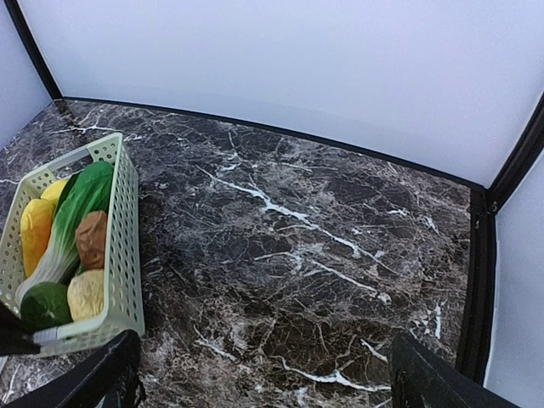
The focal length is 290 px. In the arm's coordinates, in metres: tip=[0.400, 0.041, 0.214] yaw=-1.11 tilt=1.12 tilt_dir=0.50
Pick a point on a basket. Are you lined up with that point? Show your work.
Basket: at (121, 314)
Going straight down, the gripper lands at: (281, 383)
Gap right in the image ≈ -0.143 m
Gap up in the image ≈ 0.050 m
Image right, in the arm's axes = (cos(yaw), sin(yaw)) = (cos(-1.11), sin(-1.11)) = (0.445, -0.896)
Image up, in the arm's axes = (-sin(yaw), cos(yaw)) = (0.896, 0.445)
Move = gap right * image right + gap up * image up = -0.143 * (0.445, -0.896) + 0.050 * (0.896, 0.445) = (-0.019, 0.150) m
Goal = tip + move = (0.400, 0.041) + (-0.019, 0.150) = (0.381, 0.191) m
Distance to move = sqrt((-0.019)^2 + 0.150^2) = 0.151 m
Lined up (within 0.02 m)? 0.151 >= 0.02, so no
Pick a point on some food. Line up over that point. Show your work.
Food: at (86, 289)
Going straight down, the gripper lands at: (281, 383)
Gap right in the image ≈ -0.187 m
Gap up in the image ≈ 0.068 m
Image right, in the arm's axes = (cos(yaw), sin(yaw)) = (cos(-1.11), sin(-1.11)) = (0.445, -0.896)
Image up, in the arm's axes = (-sin(yaw), cos(yaw)) = (0.896, 0.445)
Move = gap right * image right + gap up * image up = -0.187 * (0.445, -0.896) + 0.068 * (0.896, 0.445) = (-0.022, 0.198) m
Goal = tip + move = (0.400, 0.041) + (-0.022, 0.198) = (0.378, 0.239) m
Distance to move = sqrt((-0.022)^2 + 0.198^2) = 0.199 m
Lined up to begin with (within 0.02 m)? 0.199 >= 0.02, so no
